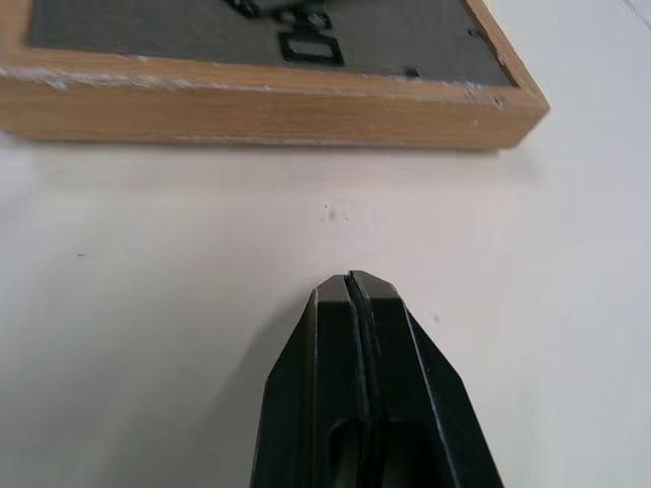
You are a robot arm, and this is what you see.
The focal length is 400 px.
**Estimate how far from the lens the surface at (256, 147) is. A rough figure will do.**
12 cm.

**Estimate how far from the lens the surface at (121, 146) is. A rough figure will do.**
11 cm.

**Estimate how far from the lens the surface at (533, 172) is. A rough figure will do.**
16 cm.

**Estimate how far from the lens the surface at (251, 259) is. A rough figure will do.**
11 cm.

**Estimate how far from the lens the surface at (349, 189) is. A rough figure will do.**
13 cm.

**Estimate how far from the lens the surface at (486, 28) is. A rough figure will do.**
16 cm.

